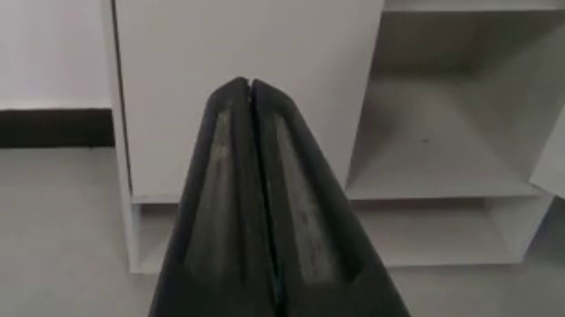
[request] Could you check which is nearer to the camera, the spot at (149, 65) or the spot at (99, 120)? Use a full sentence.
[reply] In the depth comparison of the spot at (149, 65) and the spot at (99, 120), the closer one is the spot at (149, 65).
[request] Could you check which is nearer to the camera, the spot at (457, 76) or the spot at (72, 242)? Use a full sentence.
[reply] In the depth comparison of the spot at (457, 76) and the spot at (72, 242), the closer one is the spot at (72, 242).
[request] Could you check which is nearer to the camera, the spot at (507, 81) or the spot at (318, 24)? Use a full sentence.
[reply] In the depth comparison of the spot at (507, 81) and the spot at (318, 24), the closer one is the spot at (318, 24).
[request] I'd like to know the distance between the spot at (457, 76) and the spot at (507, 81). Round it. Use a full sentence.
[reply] The spot at (457, 76) and the spot at (507, 81) are 9 cm apart.
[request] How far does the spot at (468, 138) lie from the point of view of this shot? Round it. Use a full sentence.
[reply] In camera coordinates, the spot at (468, 138) has a depth of 73 cm.
